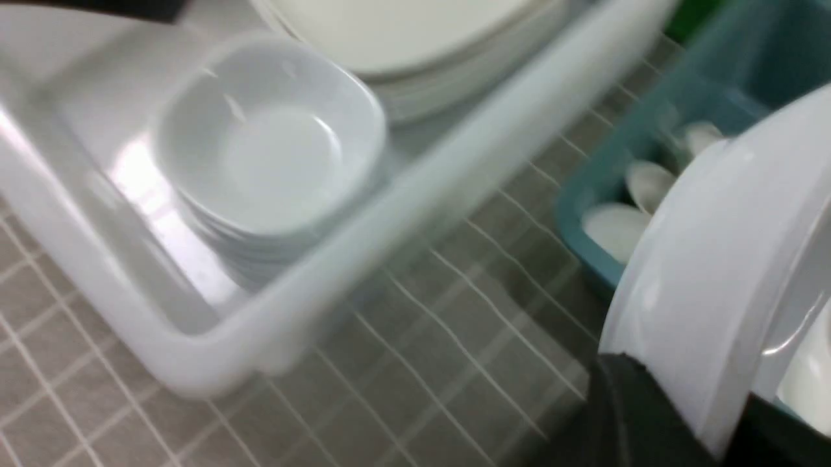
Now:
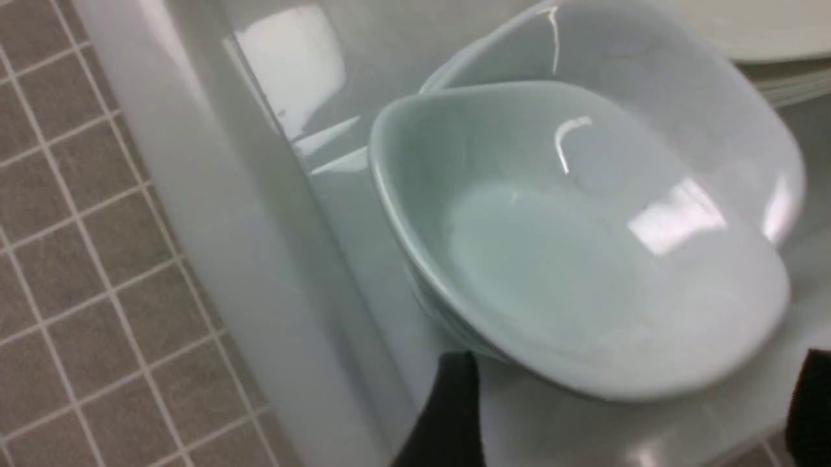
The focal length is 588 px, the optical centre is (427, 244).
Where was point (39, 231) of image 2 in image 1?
out of view
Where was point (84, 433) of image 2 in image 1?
out of view
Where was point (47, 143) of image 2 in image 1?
out of view
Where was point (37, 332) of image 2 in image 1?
out of view
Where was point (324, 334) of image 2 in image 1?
[98, 237]
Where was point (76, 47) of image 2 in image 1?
out of view
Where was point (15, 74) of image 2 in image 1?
out of view
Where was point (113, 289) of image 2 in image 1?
out of view
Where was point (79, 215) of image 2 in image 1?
out of view
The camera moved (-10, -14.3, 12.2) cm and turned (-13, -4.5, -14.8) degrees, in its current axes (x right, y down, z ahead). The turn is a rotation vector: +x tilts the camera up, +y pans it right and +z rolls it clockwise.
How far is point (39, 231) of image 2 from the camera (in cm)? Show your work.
In image 1: out of view, so can't triangulate
Depth by eye ≈ 31.9 cm
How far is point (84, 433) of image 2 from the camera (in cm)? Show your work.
In image 1: out of view, so can't triangulate
Depth by eye ≈ 29.9 cm
